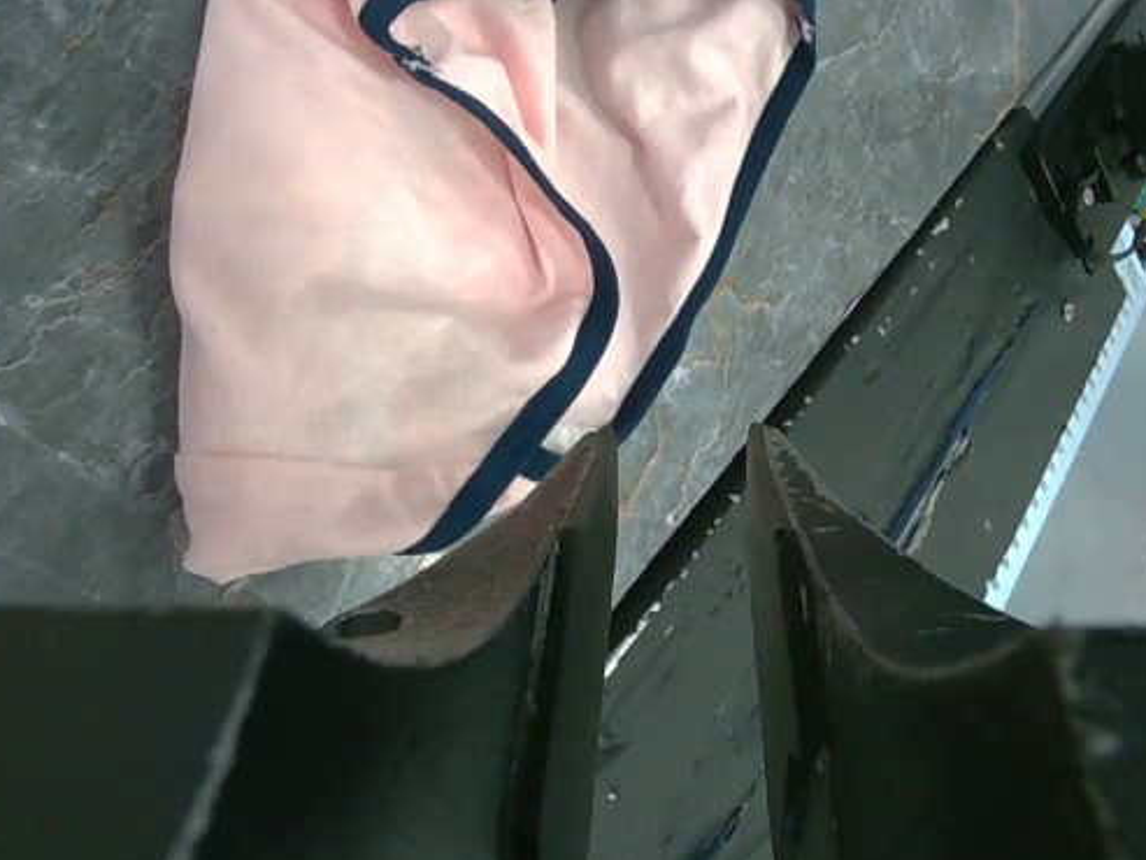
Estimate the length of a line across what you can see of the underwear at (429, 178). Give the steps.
Actual size ≈ 14.0 cm
Edges: (177, 178), (758, 178)
Apparent size = 758 - 177 = 581 px
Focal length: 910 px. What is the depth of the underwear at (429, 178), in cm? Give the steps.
Distance = focal length · actual size / apparent size = 910 · 14.0 / 581 = 21.9 cm
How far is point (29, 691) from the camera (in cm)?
3.2
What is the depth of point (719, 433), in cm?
26.5
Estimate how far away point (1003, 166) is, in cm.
38.6
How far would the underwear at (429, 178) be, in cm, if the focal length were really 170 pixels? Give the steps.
Distance = focal length · actual size / apparent size = 170 · 14.0 / 581 = 4.1 cm
